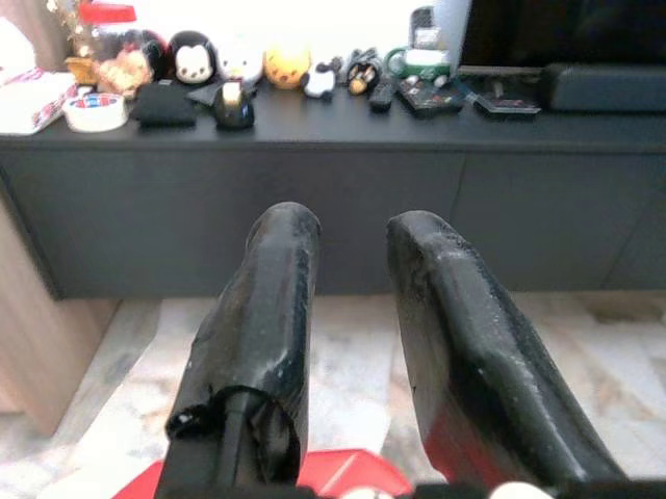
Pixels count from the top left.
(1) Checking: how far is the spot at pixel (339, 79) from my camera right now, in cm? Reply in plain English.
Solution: Looking through the camera, the spot at pixel (339, 79) is about 95.3 cm away.
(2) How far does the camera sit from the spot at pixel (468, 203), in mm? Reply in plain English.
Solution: The spot at pixel (468, 203) has a depth from the camera of 790 mm.
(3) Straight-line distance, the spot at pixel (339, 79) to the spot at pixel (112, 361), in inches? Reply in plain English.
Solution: A string stretched from the spot at pixel (339, 79) to the spot at pixel (112, 361) would measure 34.1 in.
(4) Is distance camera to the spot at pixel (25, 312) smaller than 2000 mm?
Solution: yes
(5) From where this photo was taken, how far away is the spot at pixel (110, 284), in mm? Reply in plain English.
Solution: Relative to the camera, the spot at pixel (110, 284) sits at a depth of 847 mm.
